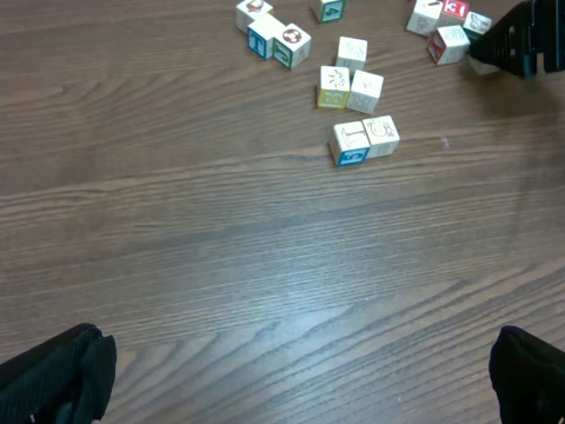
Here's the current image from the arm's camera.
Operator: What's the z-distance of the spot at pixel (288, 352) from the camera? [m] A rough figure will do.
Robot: The camera is 0.32 m from the spot at pixel (288, 352).
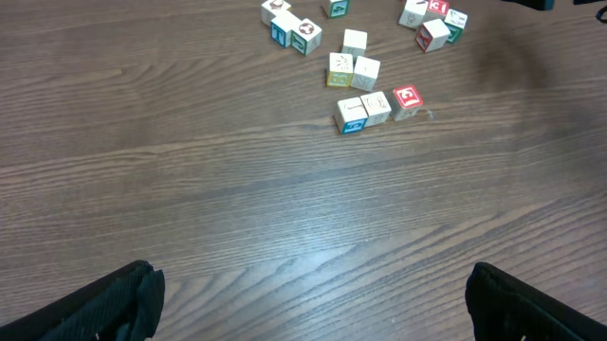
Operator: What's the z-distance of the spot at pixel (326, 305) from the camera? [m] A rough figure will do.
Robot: The camera is 0.31 m from the spot at pixel (326, 305).
